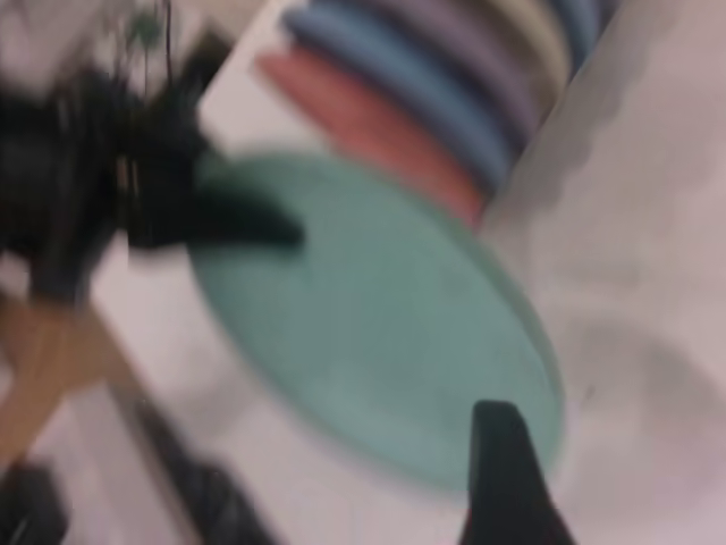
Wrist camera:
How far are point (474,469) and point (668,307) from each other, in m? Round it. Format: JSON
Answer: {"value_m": 0.35}
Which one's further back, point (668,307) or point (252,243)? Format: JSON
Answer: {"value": "point (668,307)"}
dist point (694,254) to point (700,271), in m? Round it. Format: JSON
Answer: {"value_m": 0.01}
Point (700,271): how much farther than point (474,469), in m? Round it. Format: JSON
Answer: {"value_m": 0.31}
